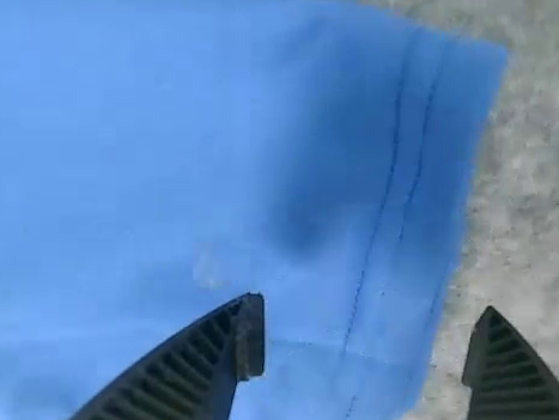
**Question:** Can you see whether the surface at (408, 30) or the surface at (447, 260) is farther from the camera?
**Answer:** The surface at (447, 260).

**Question:** So how far away from us is the surface at (284, 181) in this picture in centimeters?
**Answer:** Roughly 14.7cm.

**Question:** How far is it from the surface at (220, 348) over to the surface at (408, 30) in centimeters?
**Answer:** Roughly 9.2cm.

